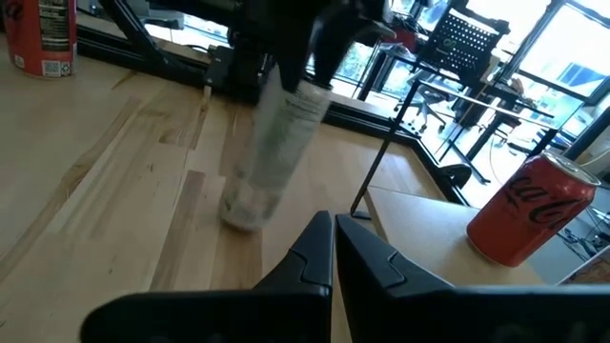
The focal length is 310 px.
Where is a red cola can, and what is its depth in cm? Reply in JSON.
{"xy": [529, 214], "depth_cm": 29.9}
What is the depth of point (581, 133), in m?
3.62
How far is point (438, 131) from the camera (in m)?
3.54
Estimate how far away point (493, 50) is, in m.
2.11
